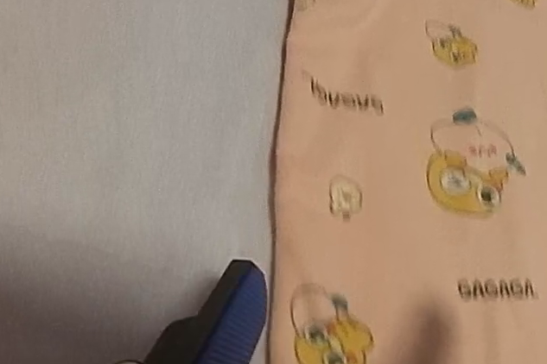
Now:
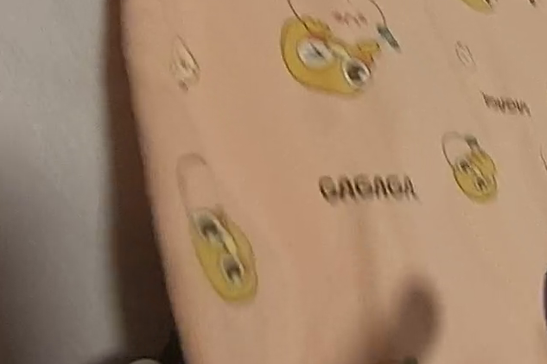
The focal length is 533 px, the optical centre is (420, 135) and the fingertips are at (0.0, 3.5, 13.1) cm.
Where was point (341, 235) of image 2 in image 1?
[472, 327]
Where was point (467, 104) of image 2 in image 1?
out of view
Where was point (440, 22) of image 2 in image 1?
out of view
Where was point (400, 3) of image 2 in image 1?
[526, 131]
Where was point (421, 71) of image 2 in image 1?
[545, 189]
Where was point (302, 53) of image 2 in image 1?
[443, 182]
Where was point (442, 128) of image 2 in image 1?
out of view
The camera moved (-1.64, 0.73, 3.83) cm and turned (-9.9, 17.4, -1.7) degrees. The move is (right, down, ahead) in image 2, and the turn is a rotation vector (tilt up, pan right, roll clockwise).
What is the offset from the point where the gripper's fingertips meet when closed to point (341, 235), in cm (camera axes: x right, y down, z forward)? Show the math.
Match in image 1: (472, 327)
Lens distortion: too large to triangulate
Estimated depth: about 13.5 cm
Right of the camera = (x - centre x) * depth / focal length = (341 - 420) * 13.5 / 533 = -2.0 cm
Down from the camera = (y - centre y) * depth / focal length = (235 - 135) * 13.5 / 533 = 2.5 cm
From the fingertips = (right, down, depth) - fingertips = (-2.0, 2.5, 13.5) - (0.0, 3.5, 13.1) = (-2.0, -1.0, 0.4) cm
Would closing now pinch that exact spot? maybe
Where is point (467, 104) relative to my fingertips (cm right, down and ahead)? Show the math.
Match in image 1: out of view, so can't triangulate
Estimated depth: about 20.8 cm
Right of the camera = (x - centre x) * depth / focal length = (467 - 420) * 20.8 / 533 = 1.8 cm
Down from the camera = (y - centre y) * depth / focal length = (104 - 135) * 20.8 / 533 = -1.2 cm
From the fingertips = (right, down, depth) - fingertips = (1.8, -1.2, 20.8) - (0.0, 3.5, 13.1) = (1.8, -4.7, 7.7) cm
Would closing now pinch that exact spot? no
